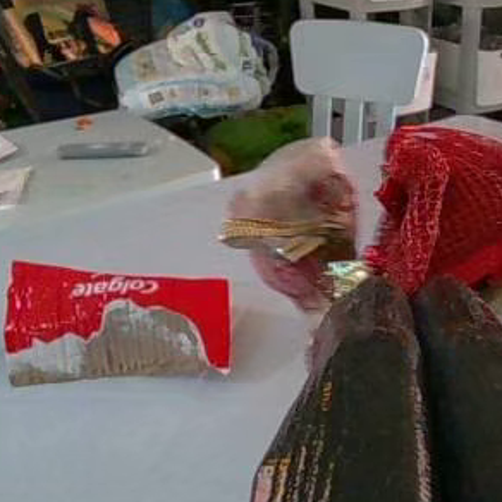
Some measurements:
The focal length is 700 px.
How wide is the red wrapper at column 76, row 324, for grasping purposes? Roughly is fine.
5 centimeters

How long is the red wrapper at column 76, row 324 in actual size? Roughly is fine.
11 centimeters

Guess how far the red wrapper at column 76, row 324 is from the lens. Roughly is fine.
35 centimeters

